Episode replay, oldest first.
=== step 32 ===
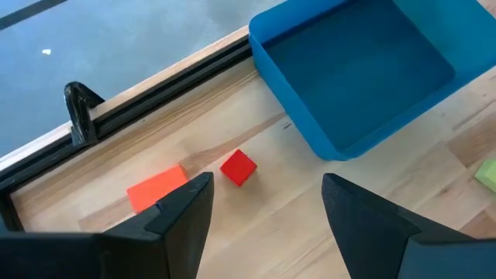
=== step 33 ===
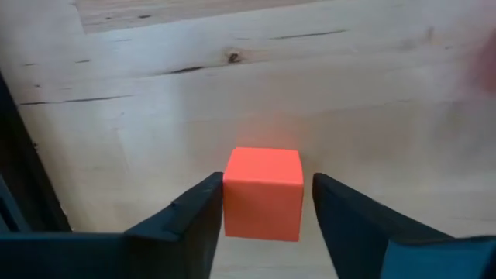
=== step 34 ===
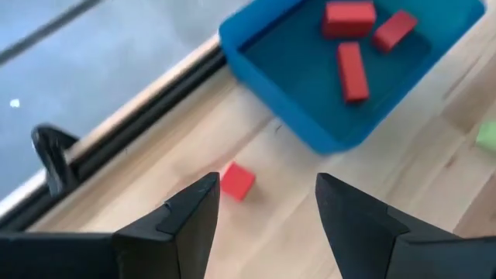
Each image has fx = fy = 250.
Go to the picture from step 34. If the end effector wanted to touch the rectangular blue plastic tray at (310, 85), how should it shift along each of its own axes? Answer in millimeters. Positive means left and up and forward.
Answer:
(-65, 14, 222)
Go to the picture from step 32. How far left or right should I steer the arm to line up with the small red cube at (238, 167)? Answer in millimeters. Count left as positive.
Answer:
23
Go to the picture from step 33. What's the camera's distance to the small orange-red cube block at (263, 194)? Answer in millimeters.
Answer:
93
